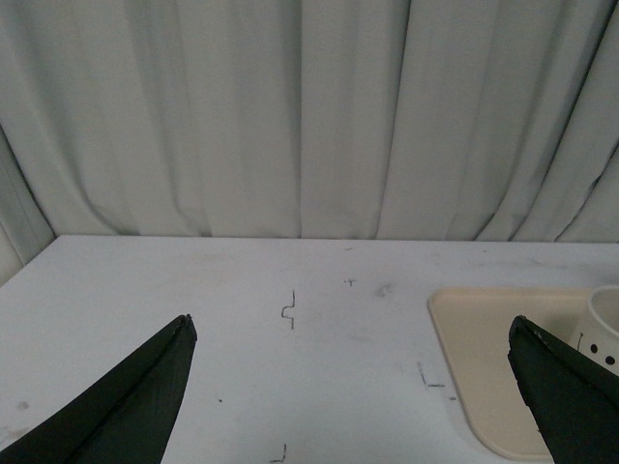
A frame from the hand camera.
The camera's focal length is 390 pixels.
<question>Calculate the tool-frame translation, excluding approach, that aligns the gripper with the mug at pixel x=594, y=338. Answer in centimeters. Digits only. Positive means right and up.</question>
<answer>(+25.1, -18.4)</answer>
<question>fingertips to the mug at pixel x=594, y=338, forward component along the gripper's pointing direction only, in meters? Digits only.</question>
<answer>0.177</answer>
